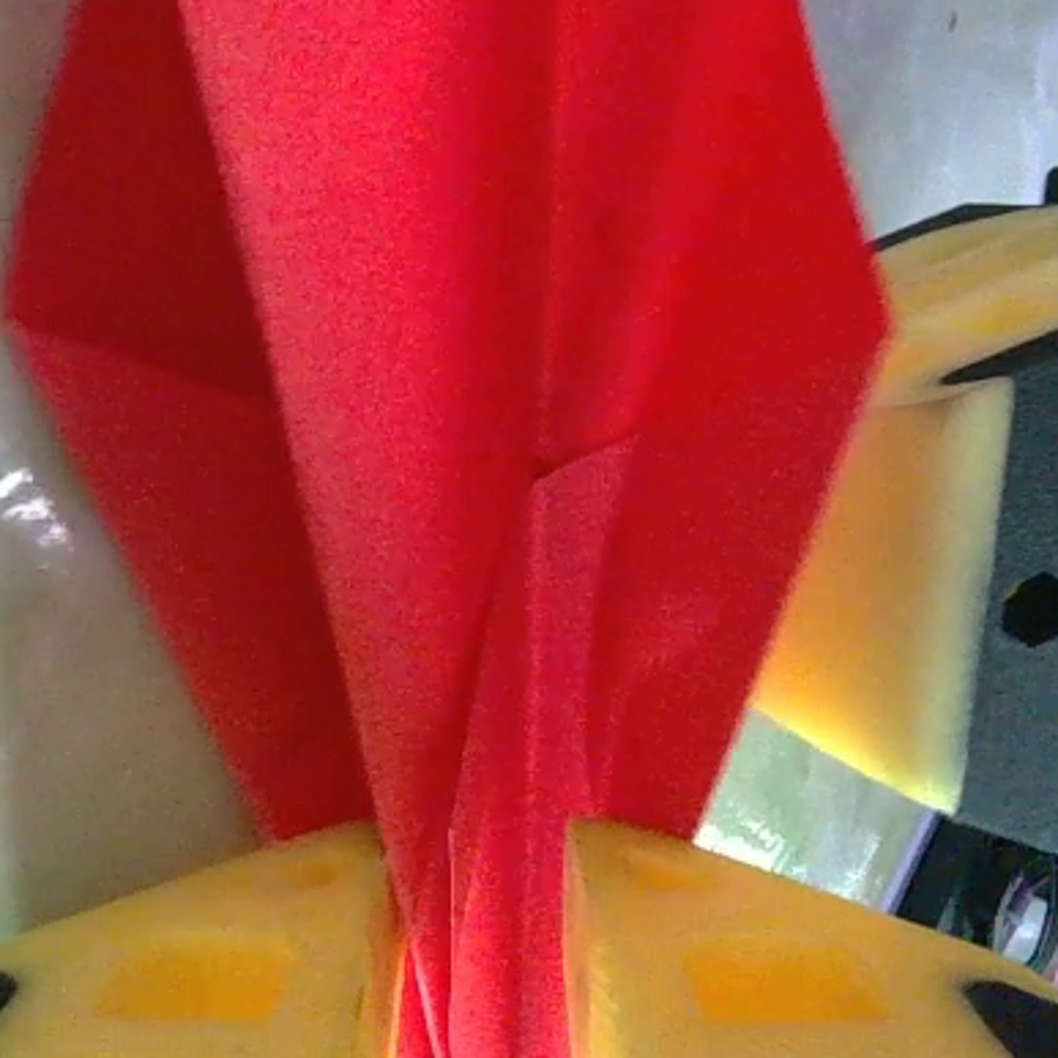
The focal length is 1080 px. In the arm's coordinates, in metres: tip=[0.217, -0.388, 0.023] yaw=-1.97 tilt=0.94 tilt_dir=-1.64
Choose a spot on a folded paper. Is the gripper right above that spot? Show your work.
Folded paper: pixel (471, 304)
Spot straight below the gripper: (482, 802)
Gap right in the picture ≈ -0.006 m
Gap up in the picture ≈ 0.044 m
Picture right, in the arm's axes = (cos(yaw), sin(yaw)) = (cos(-1.97), sin(-1.97)) = (-0.389, -0.921)
Picture up, in the arm's axes = (-sin(yaw), cos(yaw)) = (0.921, -0.389)
Move = gap right × picture right + gap up × picture up = -0.006 × (-0.389, -0.921) + 0.044 × (0.921, -0.389) = (0.043, -0.012) m
New position = tip + move = (0.217, -0.388) + (0.043, -0.012) = (0.260, -0.400) m
Distance to move = √(0.043² + (-0.012)²) = 0.045 m
Lined up (within 0.02 m)? 0.045 ≥ 0.02, so no
